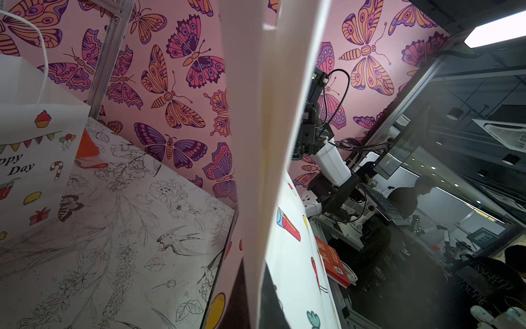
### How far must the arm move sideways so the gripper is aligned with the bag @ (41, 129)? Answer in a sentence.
The sideways correction needed to align the end effector with the bag @ (41, 129) is 12.7 inches to the left.

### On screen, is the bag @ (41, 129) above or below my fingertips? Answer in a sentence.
The bag @ (41, 129) appears above the fingertips in the picture.

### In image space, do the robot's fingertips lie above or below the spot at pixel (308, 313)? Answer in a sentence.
The robot's fingertips appear above the spot at pixel (308, 313) in the image.

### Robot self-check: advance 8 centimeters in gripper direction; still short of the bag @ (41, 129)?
yes

